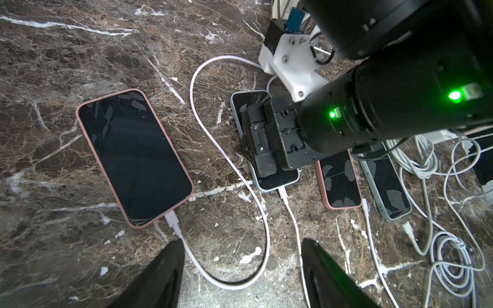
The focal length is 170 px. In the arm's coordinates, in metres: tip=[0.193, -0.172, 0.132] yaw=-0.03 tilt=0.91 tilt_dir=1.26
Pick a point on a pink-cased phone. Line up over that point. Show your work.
Pink-cased phone: at (133, 158)
Going straight down, the gripper lands at: (206, 236)
Gap right in the image ≈ -0.090 m
Gap up in the image ≈ 0.076 m
Image right, in the arm's axes = (cos(yaw), sin(yaw)) = (cos(-0.03), sin(-0.03)) = (1.000, -0.030)
Image up, in the arm's axes = (-sin(yaw), cos(yaw)) = (0.030, 1.000)
Move = gap right * image right + gap up * image up = -0.090 * (1.000, -0.030) + 0.076 * (0.030, 1.000) = (-0.088, 0.079) m
New position = tip + move = (0.193, -0.172) + (-0.088, 0.079) = (0.105, -0.093) m
Length of the move = sqrt((-0.088)^2 + 0.079^2) = 0.118 m
Lined up to begin with (within 0.02 m)? 0.118 >= 0.02, so no
